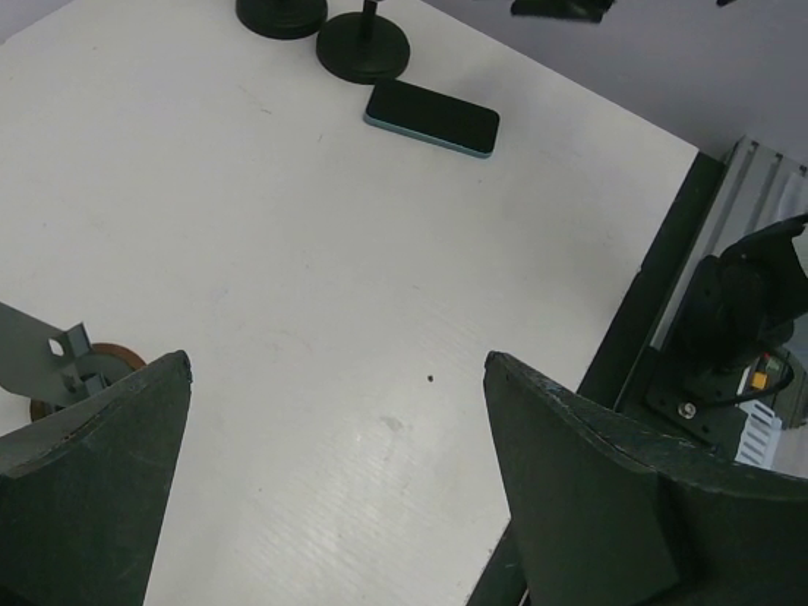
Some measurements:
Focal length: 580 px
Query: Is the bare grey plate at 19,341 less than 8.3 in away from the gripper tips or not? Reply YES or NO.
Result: NO
